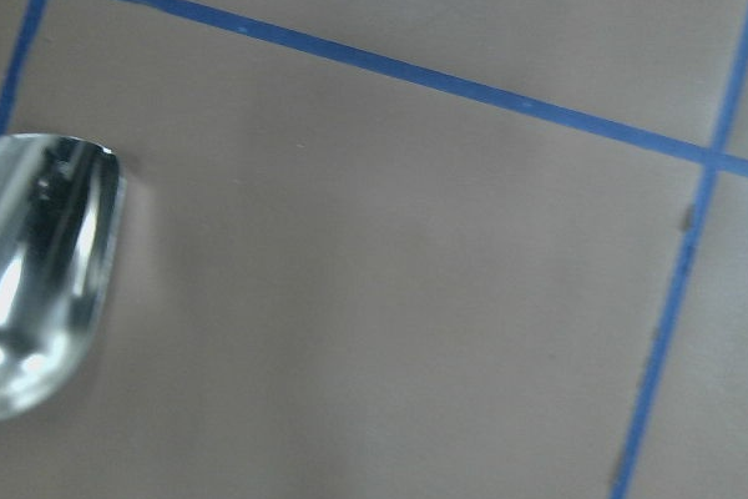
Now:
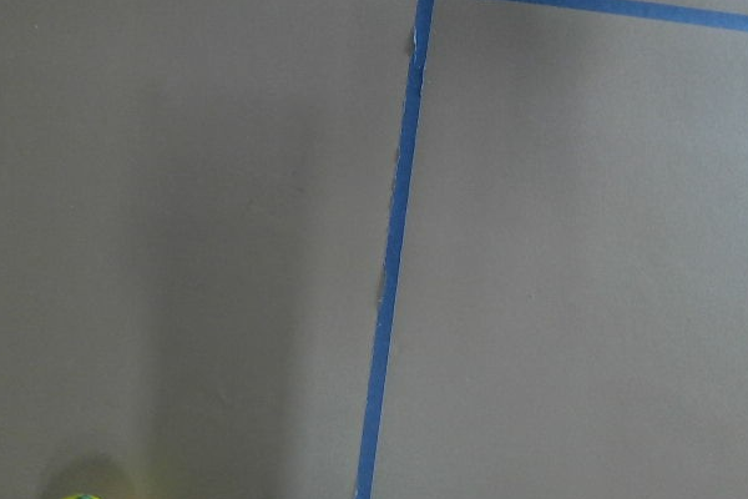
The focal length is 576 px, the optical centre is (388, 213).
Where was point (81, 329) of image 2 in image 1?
[304, 471]
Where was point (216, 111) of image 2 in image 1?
[479, 261]
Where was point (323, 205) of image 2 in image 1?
[574, 373]
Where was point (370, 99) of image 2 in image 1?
[638, 270]
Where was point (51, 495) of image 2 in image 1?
out of view
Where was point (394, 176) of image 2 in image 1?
[649, 353]
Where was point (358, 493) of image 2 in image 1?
out of view
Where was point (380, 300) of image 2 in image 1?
[616, 478]
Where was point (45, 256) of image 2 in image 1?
[277, 388]
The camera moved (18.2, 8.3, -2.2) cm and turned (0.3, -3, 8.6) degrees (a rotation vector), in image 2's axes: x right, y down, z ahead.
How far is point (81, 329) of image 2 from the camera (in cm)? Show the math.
In image 1: (304, 471)
Lens distortion: small
With the camera's turn undone = (304, 471) rotated by (-0.3, 3, -8.6) degrees = (374, 481)
Disparity in x = 374 - 81 = 293 px
Pixels from centre = 374 - 388 = -14 px
Depth = (focal length * move right - pixels from centre * move ahead) / disparity = (576 * 18.2 - (-14) * (-2.2)) / 293 = (10483.2 - 30.8) / 293 = 10452.4 / 293 = 35.7 cm
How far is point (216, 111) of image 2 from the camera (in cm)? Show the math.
In image 1: (479, 261)
Lens distortion: small
With the camera's turn undone = (479, 261) rotated by (-0.3, 3, -8.6) degrees = (517, 248)
Disparity in x = 517 - 216 = 301 px
Pixels from centre = 517 - 388 = 129 px
Depth = (focal length * move right - pixels from centre * move ahead) / disparity = (576 * 18.2 - 129 * (-2.2)) / 301 = (10483.2 - (-283.8)) / 301 = 10767 / 301 = 35.8 cm
